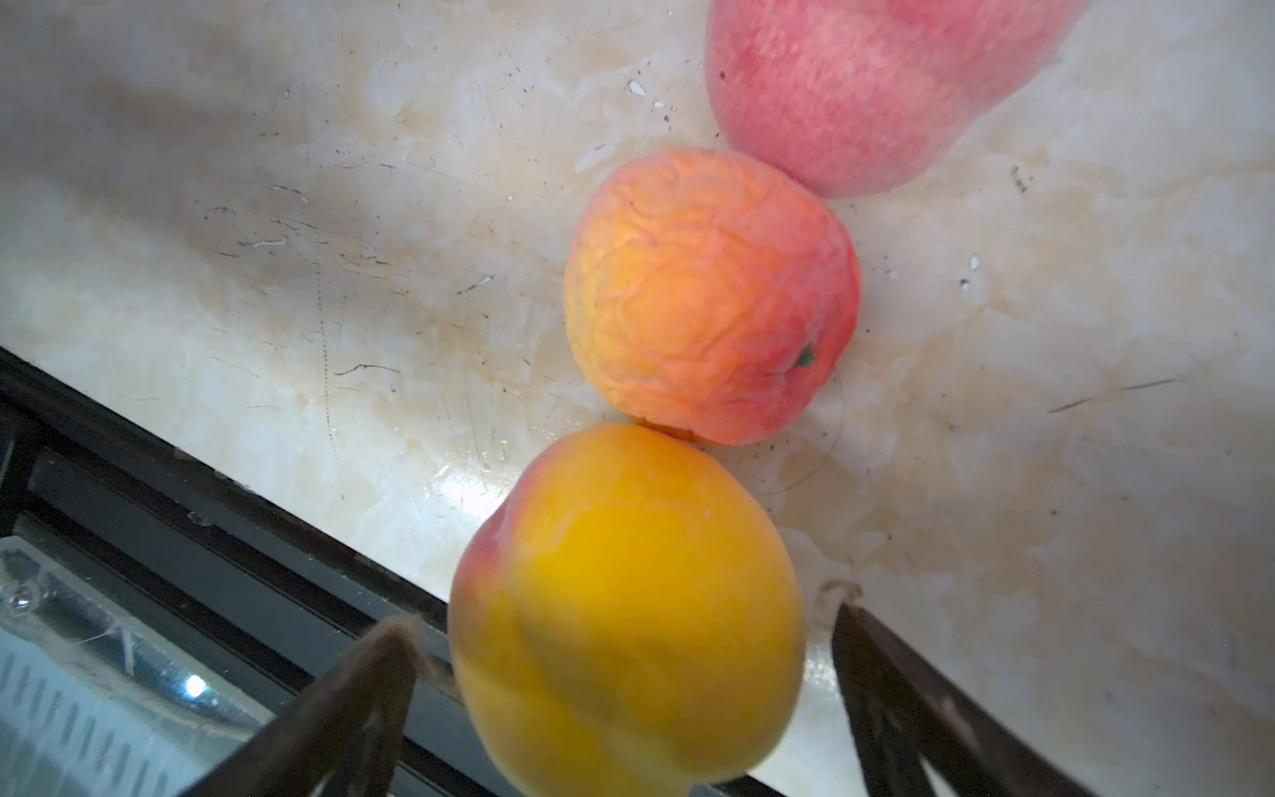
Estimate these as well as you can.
Q: Looking at this photo, what's the depth of the yellow peach at pixel (621, 552)? No need to be exact.
A: I'd say 3 inches.
Q: What's the z-distance of the wrinkled orange peach at pixel (711, 296) from the camera? No need to be exact.
A: About 4 inches from the camera.
Q: Width of the wrinkled orange peach at pixel (711, 296) please. No need to be exact.
A: About 3 inches.
